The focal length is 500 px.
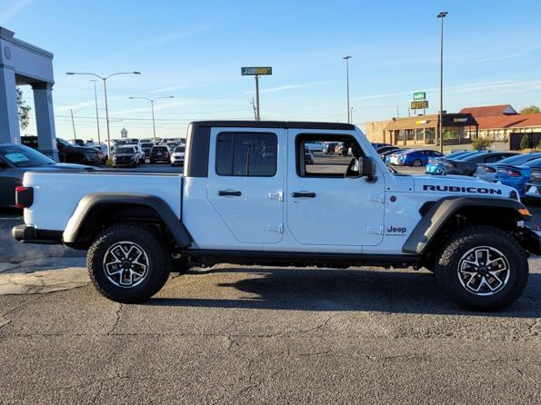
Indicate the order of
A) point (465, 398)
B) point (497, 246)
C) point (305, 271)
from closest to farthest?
point (465, 398), point (497, 246), point (305, 271)

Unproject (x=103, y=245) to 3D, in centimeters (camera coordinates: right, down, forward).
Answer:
(-175, 45, 527)

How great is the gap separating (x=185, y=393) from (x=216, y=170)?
8.24ft

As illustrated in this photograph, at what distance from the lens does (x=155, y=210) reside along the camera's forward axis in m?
5.21

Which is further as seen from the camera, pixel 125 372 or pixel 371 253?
pixel 371 253

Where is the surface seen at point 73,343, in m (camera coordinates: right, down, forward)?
(-1.67, 1.20, 4.26)

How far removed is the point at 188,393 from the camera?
3.39m

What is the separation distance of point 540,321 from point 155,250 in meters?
3.87

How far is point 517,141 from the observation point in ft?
191

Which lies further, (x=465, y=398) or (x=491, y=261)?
(x=491, y=261)

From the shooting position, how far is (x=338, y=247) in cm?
519

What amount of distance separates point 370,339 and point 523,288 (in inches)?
71.4

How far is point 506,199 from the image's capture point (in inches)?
198

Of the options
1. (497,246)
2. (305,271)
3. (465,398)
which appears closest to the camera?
(465,398)

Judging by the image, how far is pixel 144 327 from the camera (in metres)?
4.65

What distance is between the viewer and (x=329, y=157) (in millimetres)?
5781

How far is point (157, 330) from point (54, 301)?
1.60 meters

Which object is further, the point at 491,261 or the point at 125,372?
the point at 491,261

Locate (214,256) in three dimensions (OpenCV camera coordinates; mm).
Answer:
(-597, 573, 5321)

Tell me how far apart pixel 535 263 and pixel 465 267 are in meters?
2.86

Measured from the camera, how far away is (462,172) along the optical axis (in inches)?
751

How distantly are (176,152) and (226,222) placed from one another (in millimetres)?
31528

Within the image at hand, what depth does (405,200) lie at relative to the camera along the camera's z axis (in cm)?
514
